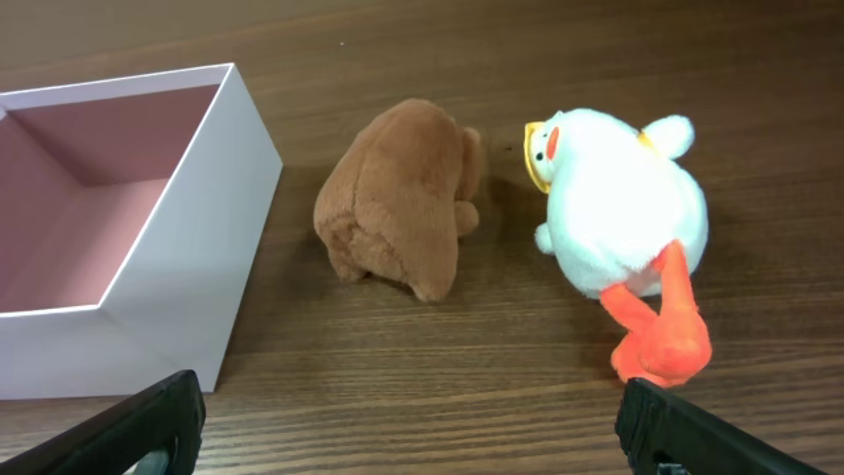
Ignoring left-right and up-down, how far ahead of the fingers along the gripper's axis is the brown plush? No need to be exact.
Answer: ~13 cm
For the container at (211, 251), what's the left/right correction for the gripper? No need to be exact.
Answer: Left 12 cm
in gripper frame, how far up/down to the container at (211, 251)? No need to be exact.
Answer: Down 4 cm
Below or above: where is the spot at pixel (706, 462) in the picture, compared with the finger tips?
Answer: Below
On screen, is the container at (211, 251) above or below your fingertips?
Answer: Above
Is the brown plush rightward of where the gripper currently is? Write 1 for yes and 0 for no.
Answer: 0
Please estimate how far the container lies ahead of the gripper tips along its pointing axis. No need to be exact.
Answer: ~14 cm
